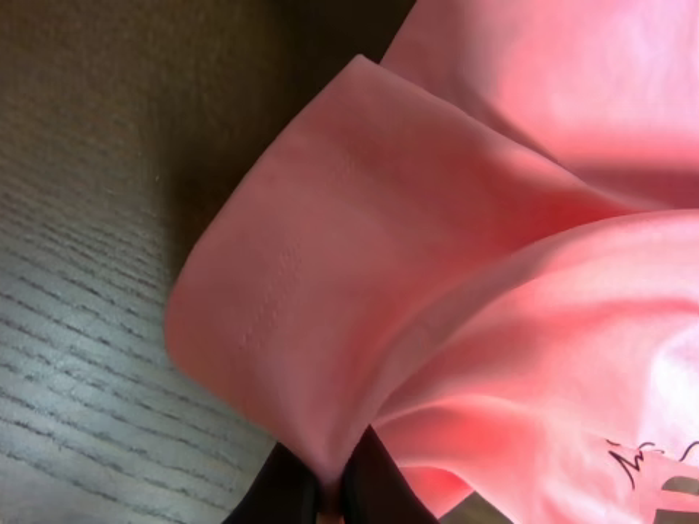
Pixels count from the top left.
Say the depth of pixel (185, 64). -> About 13.5 centimeters.
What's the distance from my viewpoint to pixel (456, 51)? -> I'd estimate 13.9 centimeters.
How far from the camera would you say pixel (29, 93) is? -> Estimated at 12.4 centimeters.
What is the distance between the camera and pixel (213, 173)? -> Looks like 14.2 centimeters.
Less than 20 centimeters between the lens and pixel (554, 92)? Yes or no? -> yes
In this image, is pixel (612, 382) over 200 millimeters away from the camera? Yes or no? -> no
